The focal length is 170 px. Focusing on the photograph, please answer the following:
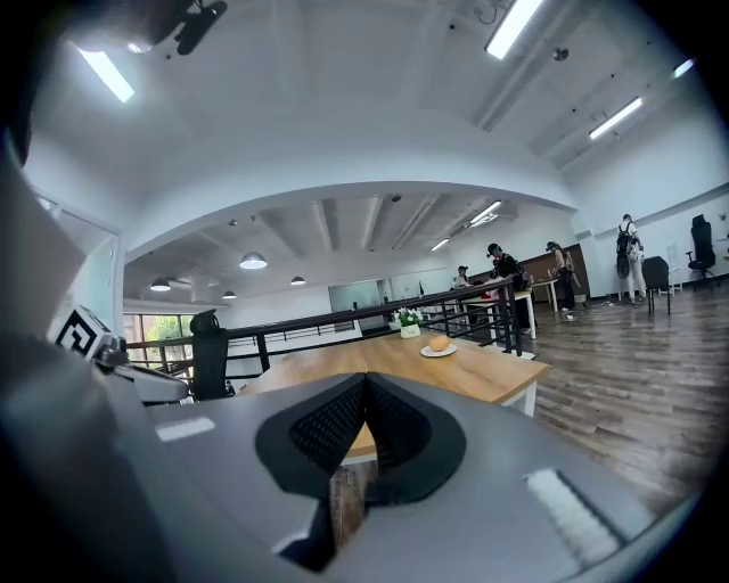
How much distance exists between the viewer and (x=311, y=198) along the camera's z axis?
1540mm

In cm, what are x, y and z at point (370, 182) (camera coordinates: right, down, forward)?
(3.7, -99.6, 147.6)

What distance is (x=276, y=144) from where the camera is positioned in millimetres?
1402

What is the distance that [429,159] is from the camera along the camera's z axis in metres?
1.60

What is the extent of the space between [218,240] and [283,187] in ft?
13.92

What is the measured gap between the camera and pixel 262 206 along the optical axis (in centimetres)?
146.0

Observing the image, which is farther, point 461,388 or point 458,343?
point 458,343

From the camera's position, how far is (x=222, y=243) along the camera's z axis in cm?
402.2

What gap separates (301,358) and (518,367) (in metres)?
1.05

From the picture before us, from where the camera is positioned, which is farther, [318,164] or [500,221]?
[500,221]

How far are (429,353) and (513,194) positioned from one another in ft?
8.53

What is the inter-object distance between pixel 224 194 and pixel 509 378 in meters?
2.36

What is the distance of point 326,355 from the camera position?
953 mm

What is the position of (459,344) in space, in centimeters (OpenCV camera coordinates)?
(42.3, 26.0, 70.4)

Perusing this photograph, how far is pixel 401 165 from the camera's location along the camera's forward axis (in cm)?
154.2

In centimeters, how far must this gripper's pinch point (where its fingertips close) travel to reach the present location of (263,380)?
80.0

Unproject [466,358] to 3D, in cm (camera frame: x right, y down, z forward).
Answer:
(36.5, 25.9, 54.9)

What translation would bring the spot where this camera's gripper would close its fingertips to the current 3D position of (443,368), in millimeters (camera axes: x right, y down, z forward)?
(269, 223, 416)

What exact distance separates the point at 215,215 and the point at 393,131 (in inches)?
86.04

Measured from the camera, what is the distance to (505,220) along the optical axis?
157.53 inches

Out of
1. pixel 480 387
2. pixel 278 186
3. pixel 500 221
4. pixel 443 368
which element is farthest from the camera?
pixel 500 221

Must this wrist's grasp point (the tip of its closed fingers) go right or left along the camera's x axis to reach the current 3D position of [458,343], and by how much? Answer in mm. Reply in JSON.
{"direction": "right", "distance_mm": 434}

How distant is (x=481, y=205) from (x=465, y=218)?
715 mm

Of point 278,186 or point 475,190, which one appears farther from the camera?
point 475,190

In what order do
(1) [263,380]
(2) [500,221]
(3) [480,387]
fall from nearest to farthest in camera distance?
1. (3) [480,387]
2. (1) [263,380]
3. (2) [500,221]

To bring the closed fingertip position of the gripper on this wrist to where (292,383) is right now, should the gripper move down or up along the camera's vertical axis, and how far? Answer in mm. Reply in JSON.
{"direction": "down", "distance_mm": 331}

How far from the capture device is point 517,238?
146.90 inches
